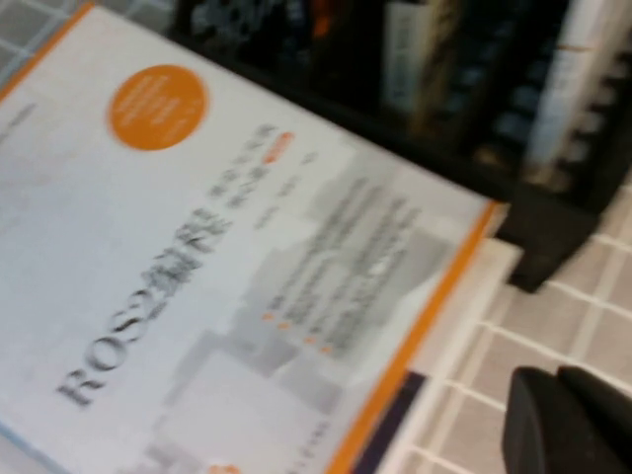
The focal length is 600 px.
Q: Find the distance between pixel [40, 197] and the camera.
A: 29.4 cm
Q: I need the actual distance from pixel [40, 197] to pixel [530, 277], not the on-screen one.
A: 26.1 cm
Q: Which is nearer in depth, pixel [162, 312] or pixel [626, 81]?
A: pixel [162, 312]
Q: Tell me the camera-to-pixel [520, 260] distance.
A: 32.5 cm
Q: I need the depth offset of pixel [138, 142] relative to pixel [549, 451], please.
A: 21.8 cm
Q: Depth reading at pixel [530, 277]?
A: 33.7 cm
